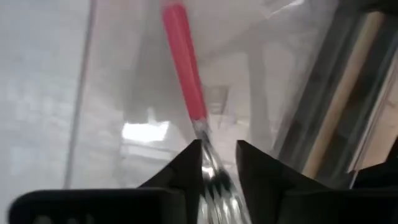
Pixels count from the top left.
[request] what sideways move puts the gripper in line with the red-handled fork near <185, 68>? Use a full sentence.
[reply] The lateral shift required before the jaws line up with the red-handled fork near <185, 68> is 1.0 inches left.
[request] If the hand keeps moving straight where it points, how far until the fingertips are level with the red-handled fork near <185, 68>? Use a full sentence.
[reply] The approach-axis offset between the TCP and the red-handled fork near <185, 68> is 3.5 inches.
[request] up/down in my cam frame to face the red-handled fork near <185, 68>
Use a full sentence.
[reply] In the wrist camera frame, the gripper points at the red-handled fork near <185, 68> by going up.
